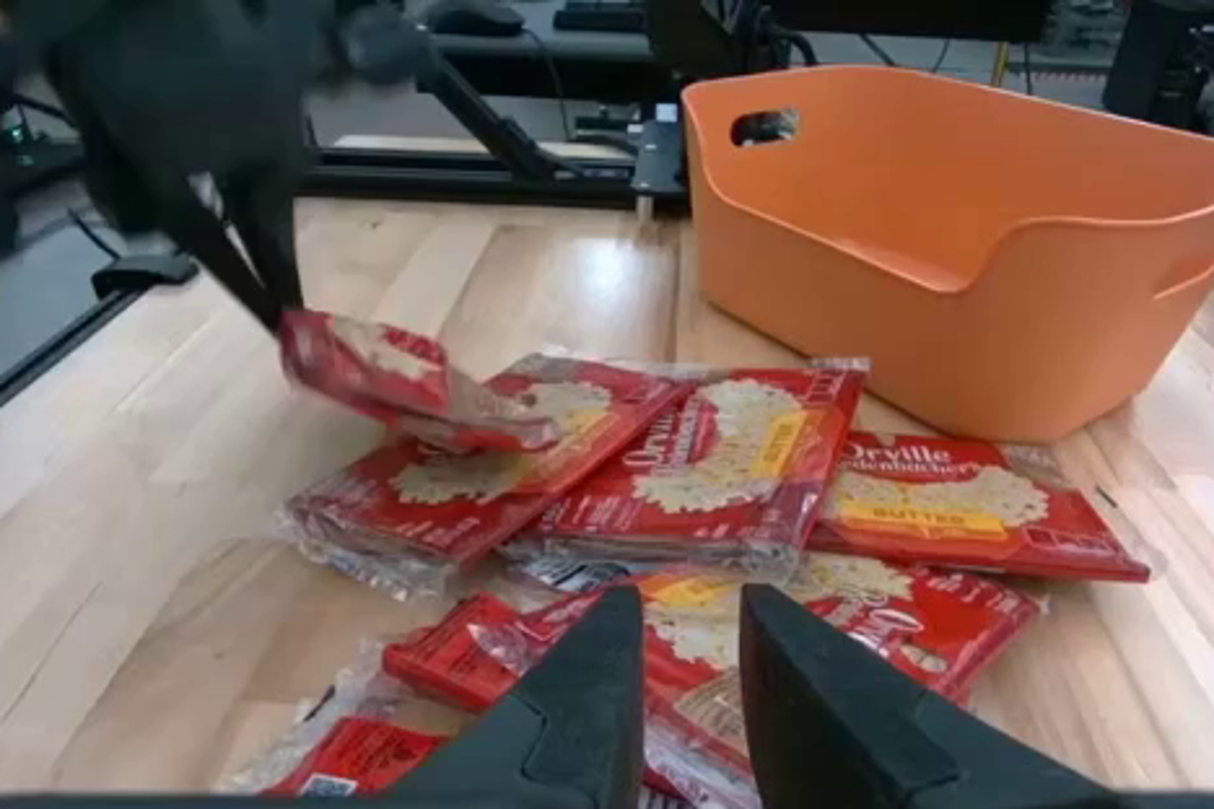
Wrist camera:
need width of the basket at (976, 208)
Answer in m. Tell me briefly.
Close to 0.260 m.

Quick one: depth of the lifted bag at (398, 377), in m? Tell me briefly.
0.310 m.

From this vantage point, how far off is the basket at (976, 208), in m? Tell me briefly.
Depth: 0.528 m.

